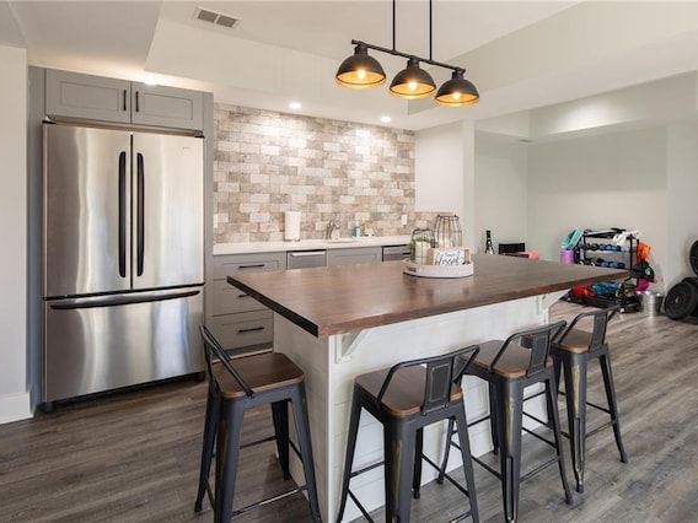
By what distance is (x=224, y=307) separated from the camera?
3851 mm

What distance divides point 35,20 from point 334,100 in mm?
2541

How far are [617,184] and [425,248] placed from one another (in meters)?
5.22

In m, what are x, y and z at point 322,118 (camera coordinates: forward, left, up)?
(5.07, 0.30, 1.66)

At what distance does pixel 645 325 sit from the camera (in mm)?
4992

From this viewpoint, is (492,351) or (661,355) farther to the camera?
(661,355)

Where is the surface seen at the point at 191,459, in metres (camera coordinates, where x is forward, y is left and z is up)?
(2.38, 0.85, -1.07)

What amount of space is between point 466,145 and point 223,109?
111 inches

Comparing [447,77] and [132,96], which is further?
[447,77]

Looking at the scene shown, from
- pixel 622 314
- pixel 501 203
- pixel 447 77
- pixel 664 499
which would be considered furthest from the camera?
pixel 501 203

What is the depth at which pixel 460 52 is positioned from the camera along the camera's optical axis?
4096 mm

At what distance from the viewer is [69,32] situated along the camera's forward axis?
274 centimetres

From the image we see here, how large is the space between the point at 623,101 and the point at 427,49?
10.1 ft

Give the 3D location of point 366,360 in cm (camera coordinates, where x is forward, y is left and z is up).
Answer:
(190, -8, -43)

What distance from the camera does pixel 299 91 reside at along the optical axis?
422 cm

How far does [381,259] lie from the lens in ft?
15.7

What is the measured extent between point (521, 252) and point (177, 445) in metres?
6.13

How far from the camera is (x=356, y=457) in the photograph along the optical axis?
1917mm

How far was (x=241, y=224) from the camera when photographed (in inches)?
183

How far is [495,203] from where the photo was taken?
7.32m

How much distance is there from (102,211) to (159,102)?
3.03 feet

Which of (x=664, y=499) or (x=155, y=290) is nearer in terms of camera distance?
(x=664, y=499)

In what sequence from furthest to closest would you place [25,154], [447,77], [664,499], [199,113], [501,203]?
1. [501,203]
2. [447,77]
3. [199,113]
4. [25,154]
5. [664,499]
